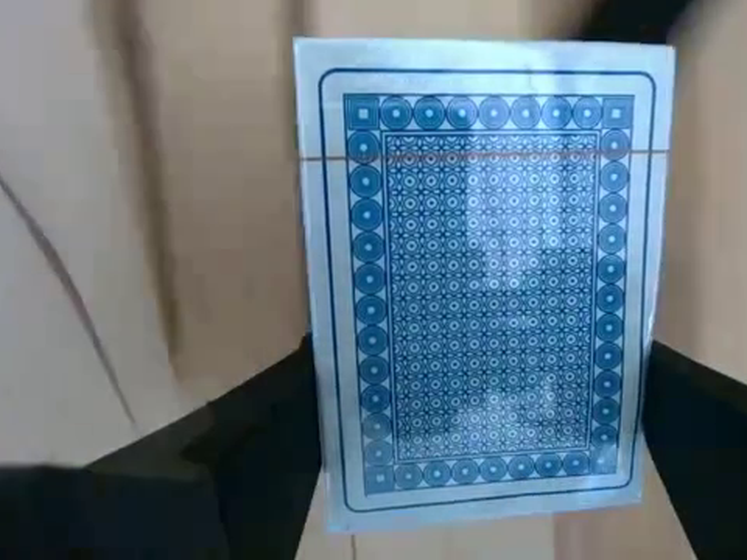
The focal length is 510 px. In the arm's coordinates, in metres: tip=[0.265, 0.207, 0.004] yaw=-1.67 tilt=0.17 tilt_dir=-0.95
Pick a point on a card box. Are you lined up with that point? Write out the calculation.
Card box: at (486, 280)
Spot straight below the gripper: (488, 367)
Gap right in the image ~ -0.004 m
Gap up in the image ~ 0.023 m
Image right, in the arm's axes = (cos(yaw), sin(yaw)) = (cos(-1.67), sin(-1.67)) = (-0.099, -0.995)
Image up, in the arm's axes = (-sin(yaw), cos(yaw)) = (0.995, -0.099)
Move = gap right * image right + gap up * image up = -0.004 * (-0.099, -0.995) + 0.023 * (0.995, -0.099) = (0.023, 0.002) m
Target = tip + move = (0.265, 0.207) + (0.023, 0.002) = (0.288, 0.209) m
Length of the move = sqrt(0.023**2 + 0.002**2) = 0.023 m
Lined up (within 0.02 m)? 0.023 >= 0.02, so no
